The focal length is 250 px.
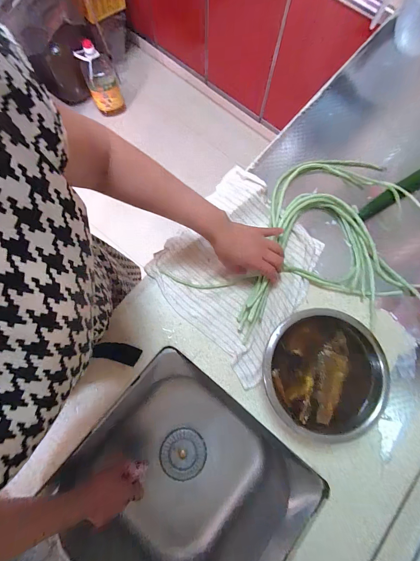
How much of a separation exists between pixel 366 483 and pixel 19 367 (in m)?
0.541

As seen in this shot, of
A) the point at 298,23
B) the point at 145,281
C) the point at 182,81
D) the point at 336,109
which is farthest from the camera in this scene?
the point at 182,81

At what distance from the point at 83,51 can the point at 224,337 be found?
1.468 m

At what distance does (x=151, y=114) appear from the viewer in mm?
1541

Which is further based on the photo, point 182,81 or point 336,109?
point 182,81

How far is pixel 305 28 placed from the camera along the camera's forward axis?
924 mm

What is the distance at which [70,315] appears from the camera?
8.19 inches

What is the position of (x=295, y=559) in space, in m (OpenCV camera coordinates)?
(0.137, 0.445, 0.404)

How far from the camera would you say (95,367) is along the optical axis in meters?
0.450

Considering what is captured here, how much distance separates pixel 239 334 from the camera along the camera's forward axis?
46.6cm

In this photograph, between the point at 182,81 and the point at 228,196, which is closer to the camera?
the point at 228,196

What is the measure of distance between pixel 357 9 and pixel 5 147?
117.9cm

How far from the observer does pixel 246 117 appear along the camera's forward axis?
1382mm

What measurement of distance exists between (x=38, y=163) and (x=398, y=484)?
0.651 meters

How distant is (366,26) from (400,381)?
3.649 feet

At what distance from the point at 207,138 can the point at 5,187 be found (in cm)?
155.5

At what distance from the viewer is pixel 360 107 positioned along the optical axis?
0.825 m

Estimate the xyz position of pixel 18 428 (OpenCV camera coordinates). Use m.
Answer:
(-0.147, 0.114, 0.200)

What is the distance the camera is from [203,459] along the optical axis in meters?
0.609

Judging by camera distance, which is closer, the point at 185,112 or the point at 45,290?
the point at 45,290

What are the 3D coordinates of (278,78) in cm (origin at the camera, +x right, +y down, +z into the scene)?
(31.4, -92.6, 116.1)

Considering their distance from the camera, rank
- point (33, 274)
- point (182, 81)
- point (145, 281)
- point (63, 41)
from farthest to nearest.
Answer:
point (182, 81), point (63, 41), point (145, 281), point (33, 274)

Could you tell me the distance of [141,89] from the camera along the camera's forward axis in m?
1.494
